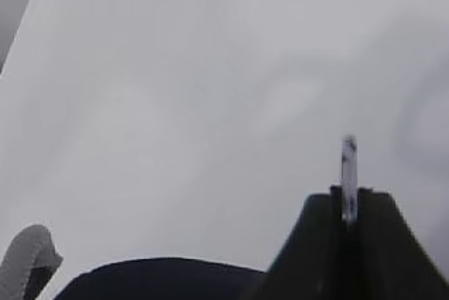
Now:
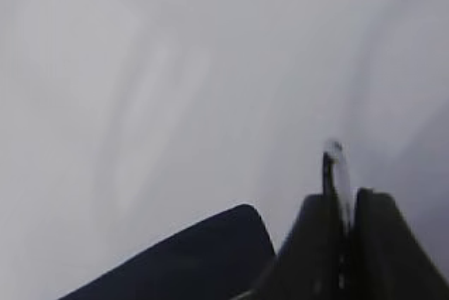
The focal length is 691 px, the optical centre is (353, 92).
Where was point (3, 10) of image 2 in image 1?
[138, 17]
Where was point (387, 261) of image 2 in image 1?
on the gripper
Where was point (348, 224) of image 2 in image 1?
on the gripper
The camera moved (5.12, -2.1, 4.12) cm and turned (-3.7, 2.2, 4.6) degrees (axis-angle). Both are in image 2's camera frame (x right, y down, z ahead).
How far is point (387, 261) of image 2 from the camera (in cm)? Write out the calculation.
In image 1: it moves with the camera, so can't triangulate
Estimated depth ≈ 9.2 cm
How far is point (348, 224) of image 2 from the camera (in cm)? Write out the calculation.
In image 1: it moves with the camera, so can't triangulate
Estimated depth ≈ 10.5 cm
